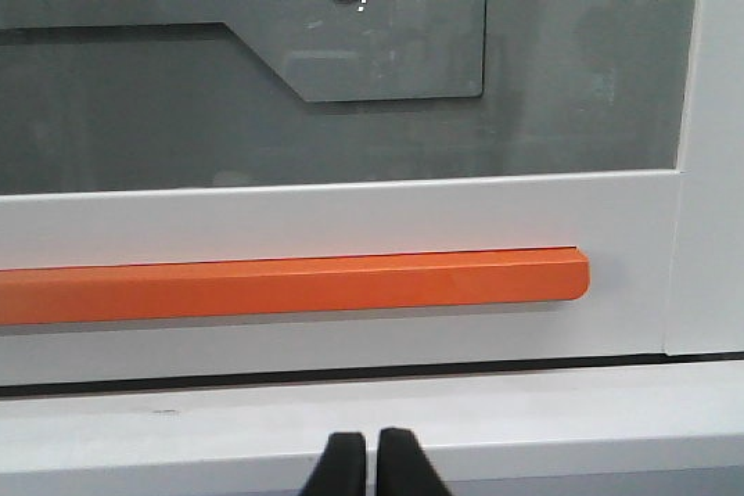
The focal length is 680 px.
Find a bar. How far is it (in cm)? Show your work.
Pixel: (252, 287)
Endpoints: (256, 260), (259, 313)
Size in pixels = √((259 − 256)² + (313 − 260)²) = 53 px
Real size ≈ 2.8 cm
Distance = focal length × real size ÷ size in pixels = 680 × 2.8 ÷ 53 = 35.9 cm
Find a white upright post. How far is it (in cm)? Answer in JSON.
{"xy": [716, 168], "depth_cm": 35.6}
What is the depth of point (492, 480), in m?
0.346
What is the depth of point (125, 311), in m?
0.339
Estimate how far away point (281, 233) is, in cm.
35.6
